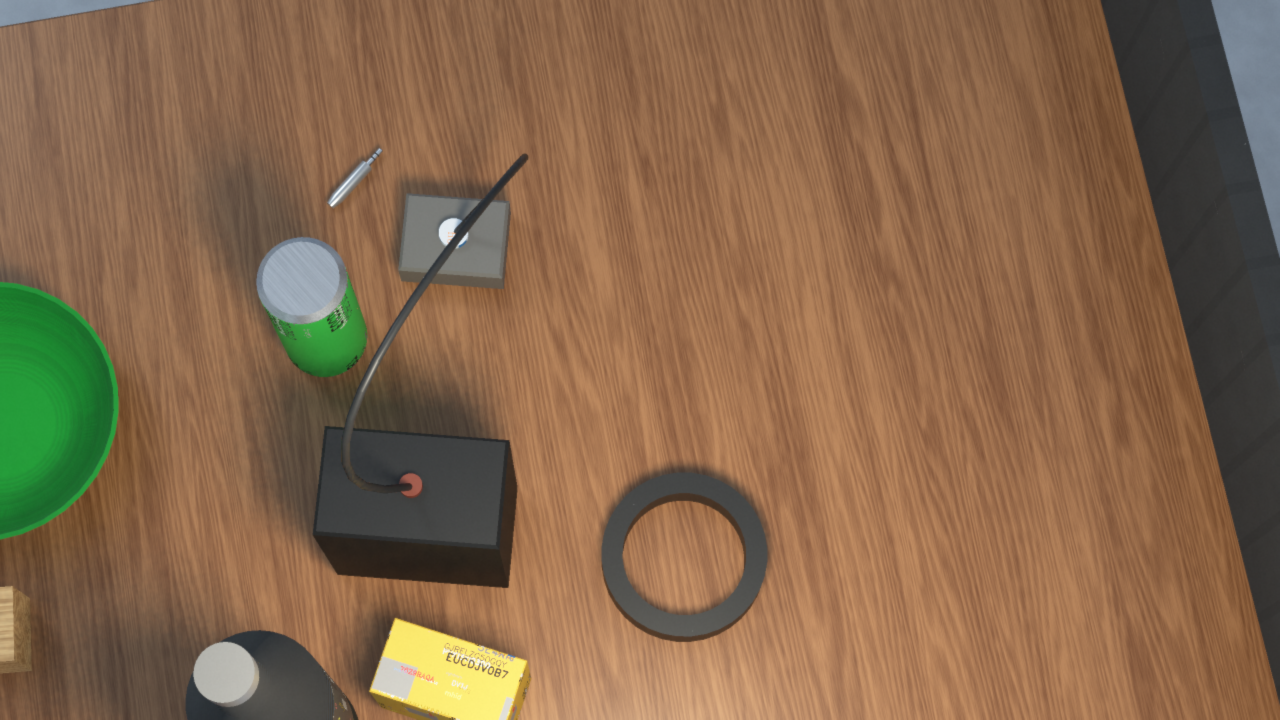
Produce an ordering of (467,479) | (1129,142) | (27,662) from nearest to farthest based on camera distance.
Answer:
(467,479), (27,662), (1129,142)

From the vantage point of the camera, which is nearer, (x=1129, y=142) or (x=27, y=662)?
(x=27, y=662)

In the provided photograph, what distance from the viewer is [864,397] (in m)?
1.572

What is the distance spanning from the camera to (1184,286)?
1567 millimetres

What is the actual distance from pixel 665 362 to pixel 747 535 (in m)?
0.128

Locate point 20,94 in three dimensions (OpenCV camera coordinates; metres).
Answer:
(-0.404, -0.173, 1.617)

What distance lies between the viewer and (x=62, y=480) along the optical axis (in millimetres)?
1538

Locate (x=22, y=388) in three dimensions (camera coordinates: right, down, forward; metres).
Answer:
(-0.389, 0.018, 1.563)

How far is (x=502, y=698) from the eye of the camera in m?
1.437

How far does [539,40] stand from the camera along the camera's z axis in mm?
1630

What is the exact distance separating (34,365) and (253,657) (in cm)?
36.2

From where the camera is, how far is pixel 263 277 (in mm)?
1448

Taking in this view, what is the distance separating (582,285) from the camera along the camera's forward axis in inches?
62.53

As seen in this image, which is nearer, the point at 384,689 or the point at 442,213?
the point at 384,689

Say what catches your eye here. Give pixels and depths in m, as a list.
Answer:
- plug [352, 180]: 1.596 m
- bottle [263, 682]: 1.255 m

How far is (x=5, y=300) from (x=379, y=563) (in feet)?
0.963

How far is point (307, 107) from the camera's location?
5.304 feet

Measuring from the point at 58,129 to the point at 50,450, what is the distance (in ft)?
0.704
